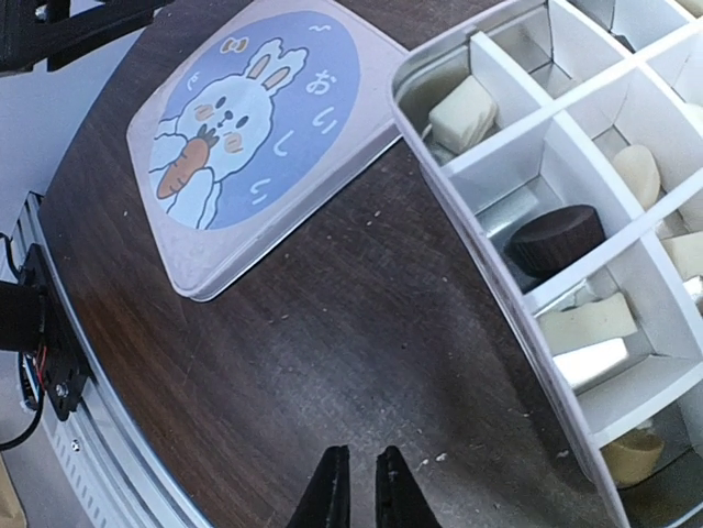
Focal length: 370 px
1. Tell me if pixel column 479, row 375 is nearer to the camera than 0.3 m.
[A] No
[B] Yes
B
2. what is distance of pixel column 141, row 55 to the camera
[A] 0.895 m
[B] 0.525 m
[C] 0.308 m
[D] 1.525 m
C
